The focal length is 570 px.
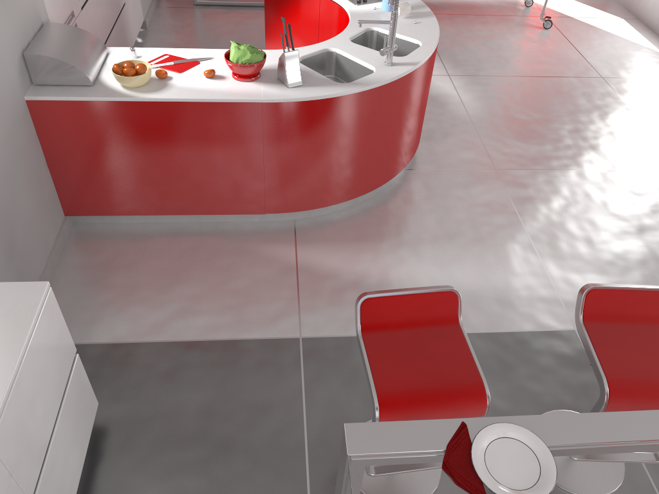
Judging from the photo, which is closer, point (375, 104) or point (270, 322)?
point (270, 322)

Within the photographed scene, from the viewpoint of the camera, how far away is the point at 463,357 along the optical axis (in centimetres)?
202

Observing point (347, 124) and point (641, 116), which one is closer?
point (347, 124)

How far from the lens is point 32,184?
2985mm

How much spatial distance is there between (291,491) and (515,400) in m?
1.16

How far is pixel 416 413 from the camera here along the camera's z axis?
1.89m

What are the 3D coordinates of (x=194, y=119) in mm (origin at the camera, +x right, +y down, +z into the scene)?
(-727, -683, 3065)

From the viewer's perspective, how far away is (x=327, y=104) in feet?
10.2

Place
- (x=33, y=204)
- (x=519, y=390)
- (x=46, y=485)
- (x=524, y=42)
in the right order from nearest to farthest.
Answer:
(x=46, y=485) < (x=519, y=390) < (x=33, y=204) < (x=524, y=42)

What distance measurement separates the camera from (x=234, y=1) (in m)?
6.21

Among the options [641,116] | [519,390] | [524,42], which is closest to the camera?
[519,390]

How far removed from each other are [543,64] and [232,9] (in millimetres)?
3298

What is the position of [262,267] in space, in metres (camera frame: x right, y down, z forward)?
(-0.39, 0.12, 3.33)

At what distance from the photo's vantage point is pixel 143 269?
3.27m

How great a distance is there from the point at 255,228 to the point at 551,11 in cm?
507

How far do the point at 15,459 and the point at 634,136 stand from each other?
4.78 meters

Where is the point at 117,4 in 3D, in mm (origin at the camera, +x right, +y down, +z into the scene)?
(-1736, -1989, 4673)

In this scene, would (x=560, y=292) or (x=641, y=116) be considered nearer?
(x=560, y=292)

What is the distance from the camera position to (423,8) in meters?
4.11

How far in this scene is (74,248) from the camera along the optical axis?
3366 millimetres

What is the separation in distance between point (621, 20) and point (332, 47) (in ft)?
15.6

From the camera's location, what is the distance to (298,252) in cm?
344

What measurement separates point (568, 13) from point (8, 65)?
610cm
